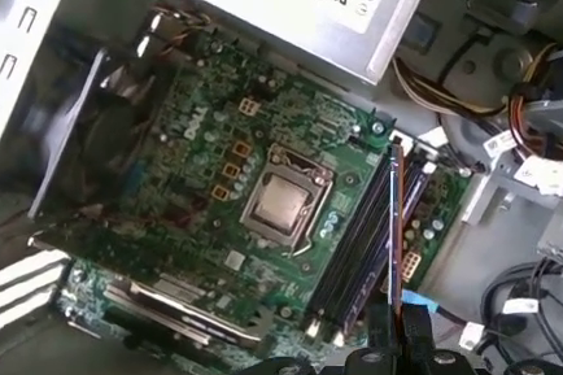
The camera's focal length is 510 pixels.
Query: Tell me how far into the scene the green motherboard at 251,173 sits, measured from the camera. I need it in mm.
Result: Looks like 383 mm.
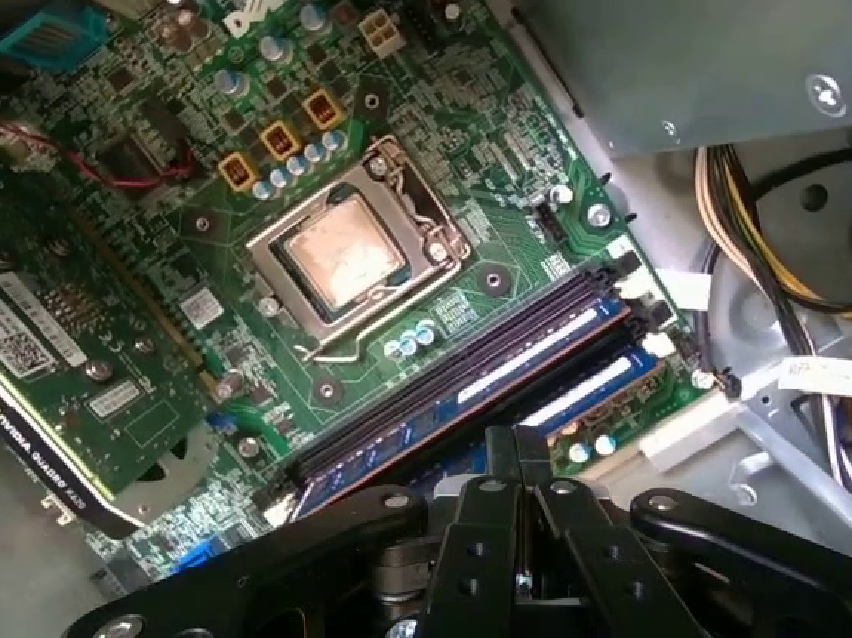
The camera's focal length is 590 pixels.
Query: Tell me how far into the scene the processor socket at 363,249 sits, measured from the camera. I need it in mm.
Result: Looks like 204 mm.
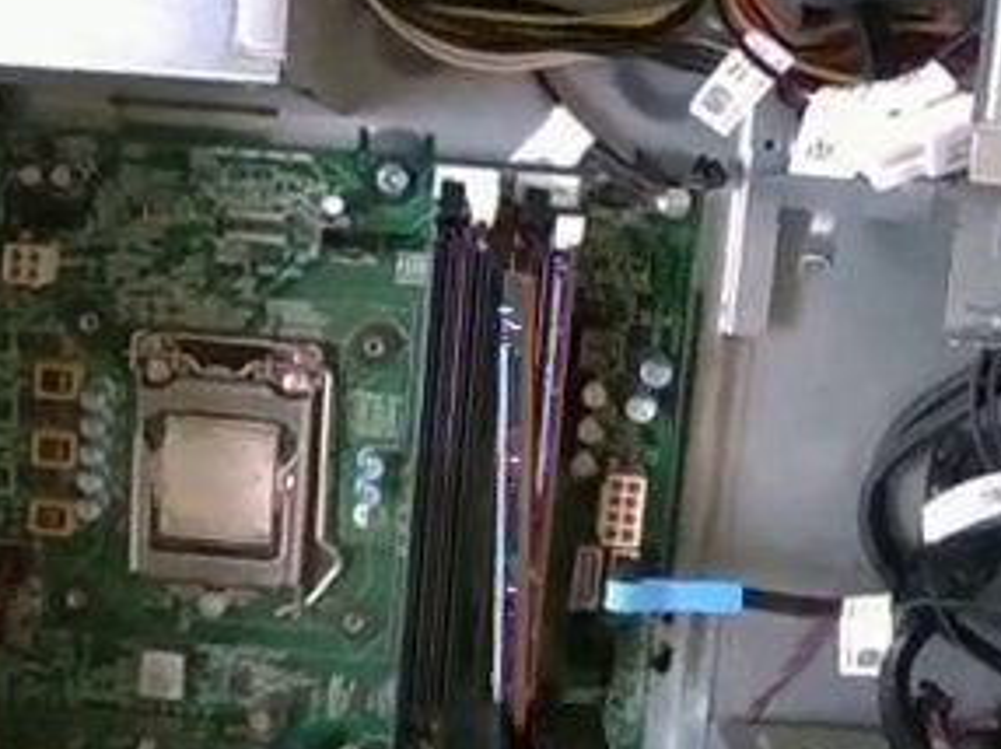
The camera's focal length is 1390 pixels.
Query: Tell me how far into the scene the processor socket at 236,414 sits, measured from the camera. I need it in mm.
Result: Looks like 361 mm.
